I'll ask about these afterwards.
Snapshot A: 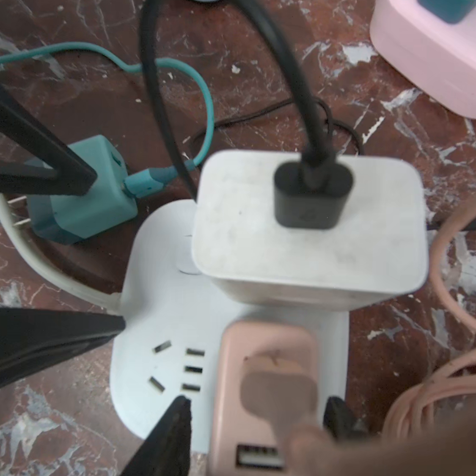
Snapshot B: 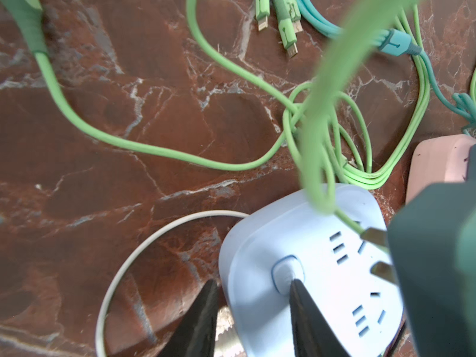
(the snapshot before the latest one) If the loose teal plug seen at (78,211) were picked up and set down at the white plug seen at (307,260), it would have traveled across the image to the right.
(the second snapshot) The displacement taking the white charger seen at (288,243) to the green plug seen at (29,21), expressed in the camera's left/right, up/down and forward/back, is 4 inches left, 4 inches up and 1 inch back.
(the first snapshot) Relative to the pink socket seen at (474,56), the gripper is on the left.
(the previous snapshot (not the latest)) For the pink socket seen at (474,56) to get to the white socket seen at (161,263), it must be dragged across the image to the left.
